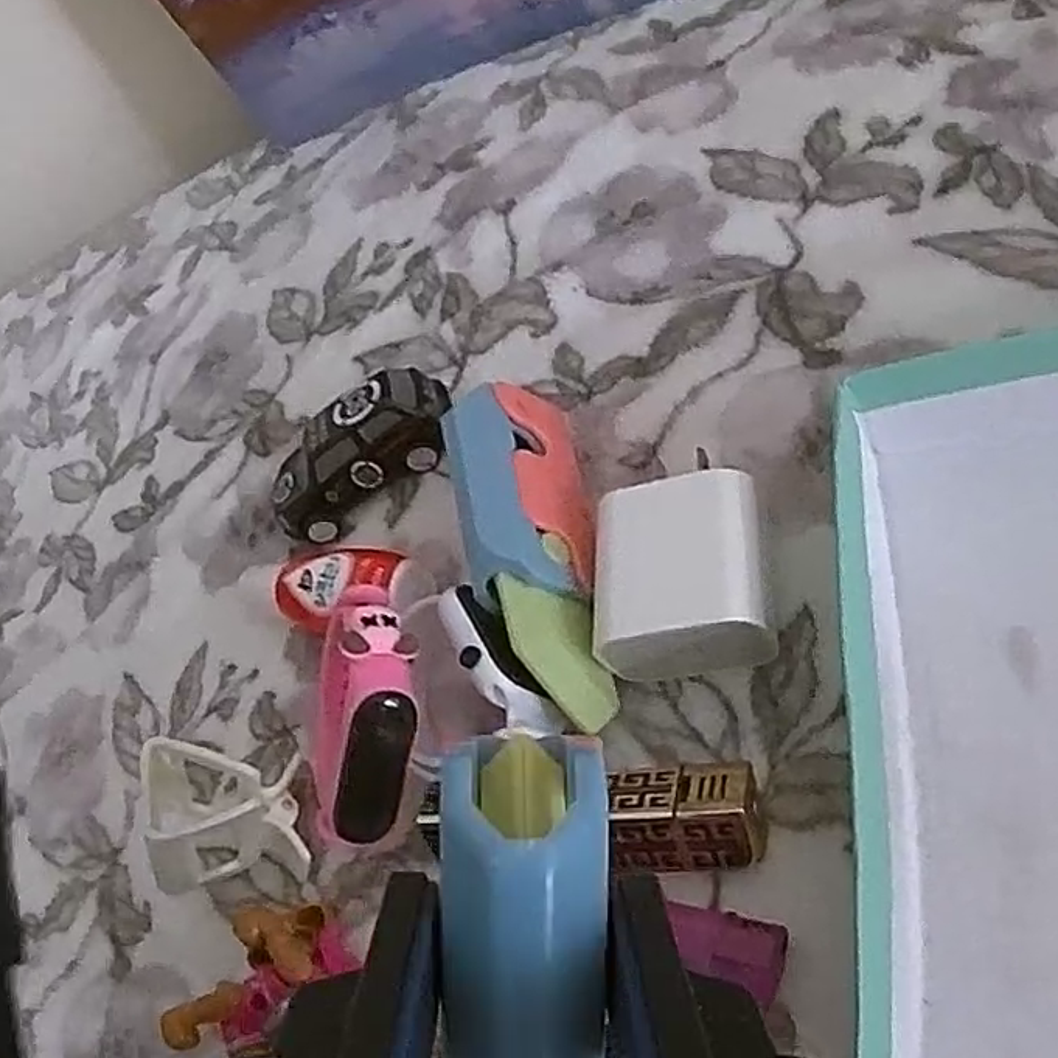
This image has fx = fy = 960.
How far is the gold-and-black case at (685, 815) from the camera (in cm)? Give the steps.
Actual size ≈ 2.4 cm
Opposite edges: (682, 766), (689, 870)
Size in the image = sqrt((689 - 682)^2 + (870 - 766)^2) = 104 px
Depth = focal length * actual size / size in the image = 960 * 2.4 / 104 = 22.2 cm
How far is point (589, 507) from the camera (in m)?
0.27
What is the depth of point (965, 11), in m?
0.27
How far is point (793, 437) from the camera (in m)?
0.24
